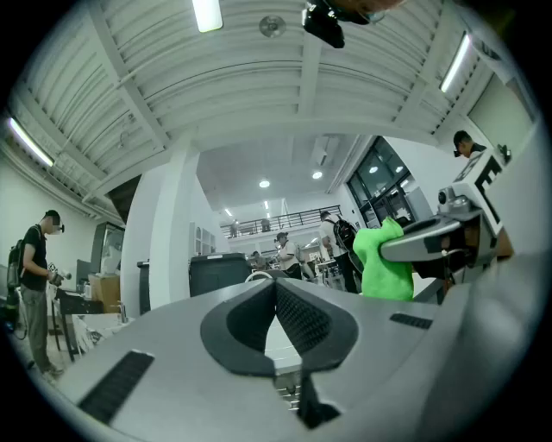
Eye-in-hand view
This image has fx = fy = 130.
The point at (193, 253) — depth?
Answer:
~2.0 m
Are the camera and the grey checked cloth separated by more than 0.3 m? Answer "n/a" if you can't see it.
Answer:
n/a
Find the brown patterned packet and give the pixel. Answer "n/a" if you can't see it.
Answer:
n/a
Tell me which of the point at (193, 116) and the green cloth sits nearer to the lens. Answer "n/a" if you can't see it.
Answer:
The green cloth
